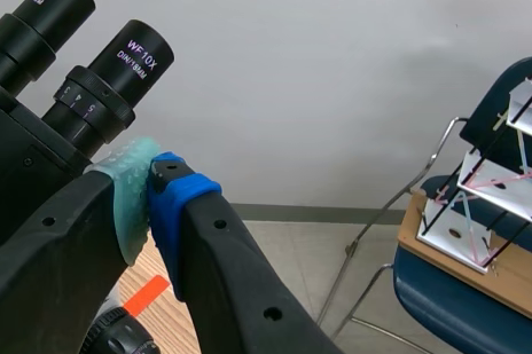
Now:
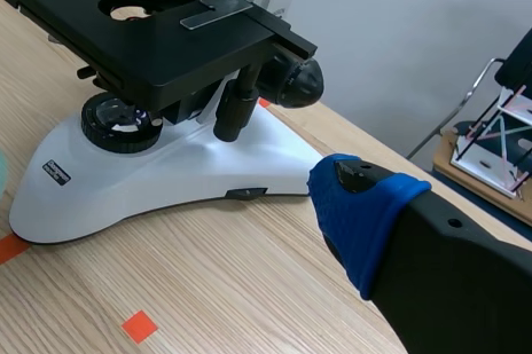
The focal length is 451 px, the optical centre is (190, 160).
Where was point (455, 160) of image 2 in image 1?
[422, 235]
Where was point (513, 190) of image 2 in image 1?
[484, 265]
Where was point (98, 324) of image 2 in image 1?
out of view
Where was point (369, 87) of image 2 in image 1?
[336, 140]
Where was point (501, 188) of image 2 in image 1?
[470, 263]
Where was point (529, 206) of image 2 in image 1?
[503, 282]
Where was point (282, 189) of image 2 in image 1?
out of view
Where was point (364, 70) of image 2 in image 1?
[327, 124]
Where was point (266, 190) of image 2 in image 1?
out of view
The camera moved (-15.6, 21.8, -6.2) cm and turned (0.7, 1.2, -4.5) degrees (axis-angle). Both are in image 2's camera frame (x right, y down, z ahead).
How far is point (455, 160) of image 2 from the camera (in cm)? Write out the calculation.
In image 1: (422, 235)
Lens distortion: small
Without the rotation = (422, 235) rotated by (-0.7, -1.2, 4.5) degrees = (404, 257)
Shift in y = 257 - 160 = 97 px
Pixels from centre = 257 - 160 = 97 px
Depth = (focal length × move down - pixels from centre × move ahead) / shift = (451 × 21.8 - 97 × (-6.2)) / 97 = (9831.8 - (-601.4)) / 97 = 10433.2 / 97 = 107.6 cm
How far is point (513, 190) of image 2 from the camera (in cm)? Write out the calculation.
In image 1: (484, 265)
Lens distortion: too large to triangulate
Depth ≈ 103.9 cm
